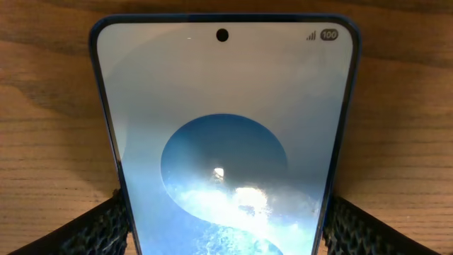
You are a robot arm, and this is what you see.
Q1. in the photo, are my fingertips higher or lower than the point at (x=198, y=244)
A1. higher

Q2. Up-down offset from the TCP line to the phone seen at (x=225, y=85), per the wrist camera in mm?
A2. 53 mm up

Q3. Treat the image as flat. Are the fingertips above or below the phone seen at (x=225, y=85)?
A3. below

